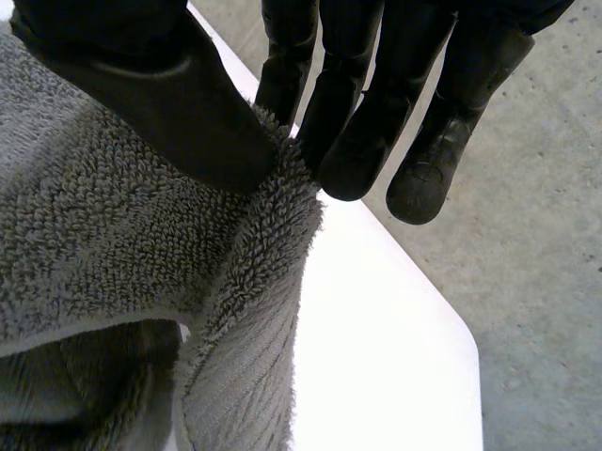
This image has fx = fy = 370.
Operator: Tell me if the spot at 444,370 is farther away than the spot at 537,348.
[A] Yes [B] No
Robot: B
